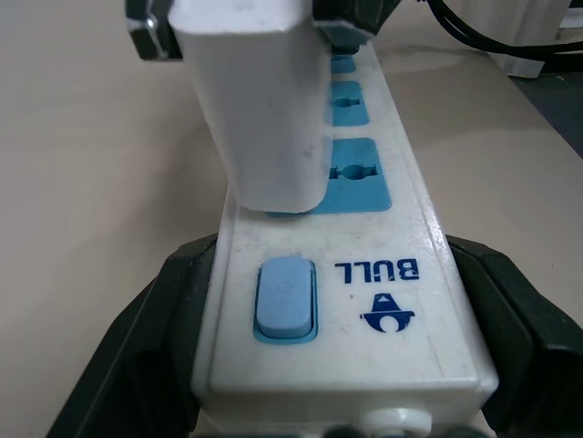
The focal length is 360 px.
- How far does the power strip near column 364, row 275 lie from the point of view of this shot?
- It's 7.7 centimeters away.
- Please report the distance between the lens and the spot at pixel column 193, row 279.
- The spot at pixel column 193, row 279 sits about 7.4 centimeters away.
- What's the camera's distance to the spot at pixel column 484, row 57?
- It's 21.7 centimeters away.
